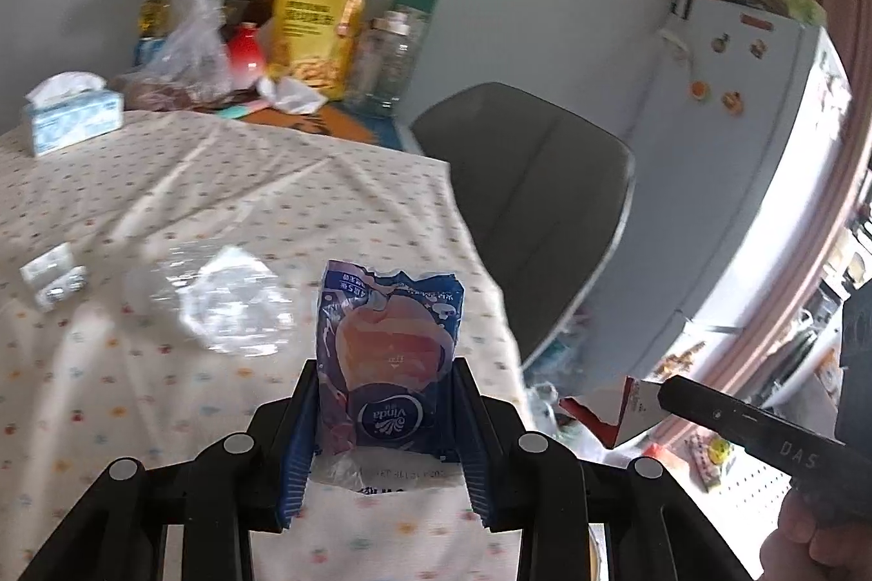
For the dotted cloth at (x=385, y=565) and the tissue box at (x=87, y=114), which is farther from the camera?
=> tissue box
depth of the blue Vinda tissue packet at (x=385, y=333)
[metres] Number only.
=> 0.114
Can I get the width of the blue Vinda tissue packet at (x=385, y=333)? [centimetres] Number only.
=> 3.7
